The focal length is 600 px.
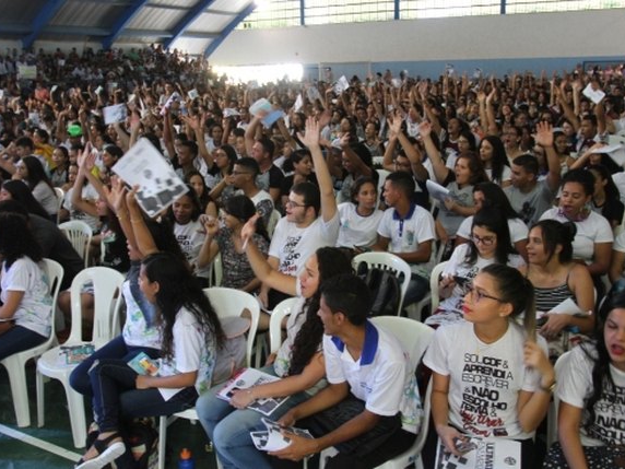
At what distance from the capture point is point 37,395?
320cm

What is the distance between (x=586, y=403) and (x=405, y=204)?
2030 millimetres

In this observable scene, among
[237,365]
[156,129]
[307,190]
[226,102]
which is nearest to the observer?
[237,365]

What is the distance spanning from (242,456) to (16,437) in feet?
4.92

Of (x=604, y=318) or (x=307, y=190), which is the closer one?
(x=604, y=318)

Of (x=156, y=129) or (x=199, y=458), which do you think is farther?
(x=156, y=129)

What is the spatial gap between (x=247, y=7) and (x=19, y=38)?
10.3 m

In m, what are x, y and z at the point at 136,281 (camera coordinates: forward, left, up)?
(2.99, 0.88, -0.23)

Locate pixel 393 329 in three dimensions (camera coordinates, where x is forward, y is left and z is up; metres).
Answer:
(2.65, -0.36, -0.42)

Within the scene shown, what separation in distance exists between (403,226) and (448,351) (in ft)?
5.67

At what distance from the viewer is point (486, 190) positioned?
3.62 meters

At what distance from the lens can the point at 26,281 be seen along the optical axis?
3.17m

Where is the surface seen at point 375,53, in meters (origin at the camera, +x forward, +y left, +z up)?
(23.48, -2.45, 7.07)

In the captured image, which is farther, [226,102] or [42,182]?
[226,102]

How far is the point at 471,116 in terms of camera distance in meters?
8.89

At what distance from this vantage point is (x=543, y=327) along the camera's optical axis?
2.65m

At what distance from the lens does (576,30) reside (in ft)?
65.9

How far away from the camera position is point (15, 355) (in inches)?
125

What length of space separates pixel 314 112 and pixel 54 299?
5.21 m

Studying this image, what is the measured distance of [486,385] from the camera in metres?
2.19

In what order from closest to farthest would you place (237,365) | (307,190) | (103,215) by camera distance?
(237,365), (307,190), (103,215)

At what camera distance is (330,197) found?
3.37 meters

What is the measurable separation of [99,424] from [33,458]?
63 cm
